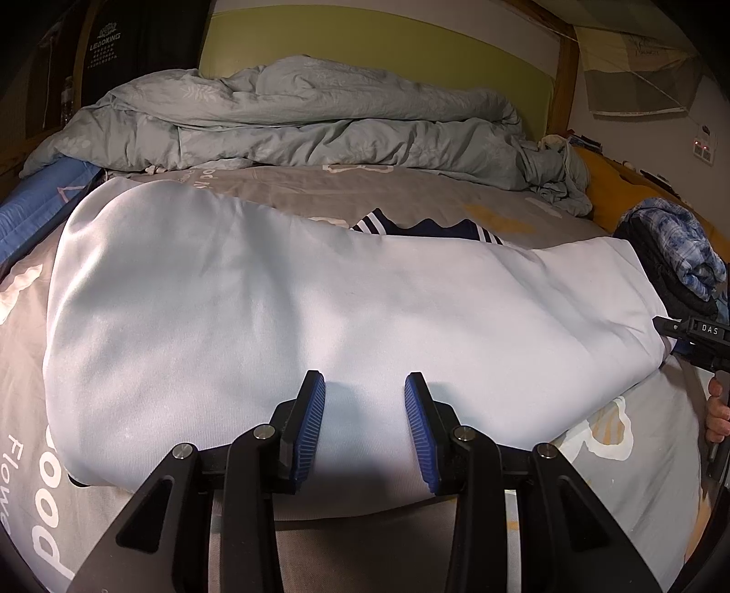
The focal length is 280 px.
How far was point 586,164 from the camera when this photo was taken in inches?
25.33

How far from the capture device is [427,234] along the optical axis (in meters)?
0.309

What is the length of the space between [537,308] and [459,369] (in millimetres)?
87

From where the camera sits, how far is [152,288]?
0.105 metres

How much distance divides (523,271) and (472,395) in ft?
0.475

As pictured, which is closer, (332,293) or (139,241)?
(139,241)

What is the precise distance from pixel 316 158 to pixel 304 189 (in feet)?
0.495

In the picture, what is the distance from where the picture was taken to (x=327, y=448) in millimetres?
97

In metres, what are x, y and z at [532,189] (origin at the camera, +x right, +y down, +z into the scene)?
(0.552, -0.384, 0.743)

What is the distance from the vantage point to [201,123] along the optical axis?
43.5cm

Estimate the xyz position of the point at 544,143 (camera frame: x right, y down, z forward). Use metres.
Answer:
(0.642, -0.583, 0.723)

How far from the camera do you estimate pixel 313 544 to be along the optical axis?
0.077m

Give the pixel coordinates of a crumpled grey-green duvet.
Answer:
(319, 119)

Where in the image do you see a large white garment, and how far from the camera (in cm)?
(319,297), 15.4 cm

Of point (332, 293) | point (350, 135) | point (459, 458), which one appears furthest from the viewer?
point (350, 135)

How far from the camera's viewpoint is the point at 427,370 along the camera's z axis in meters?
0.133

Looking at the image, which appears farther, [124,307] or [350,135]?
[350,135]

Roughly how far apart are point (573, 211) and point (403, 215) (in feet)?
2.164

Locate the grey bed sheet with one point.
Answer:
(615, 456)

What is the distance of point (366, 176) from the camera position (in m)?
0.500
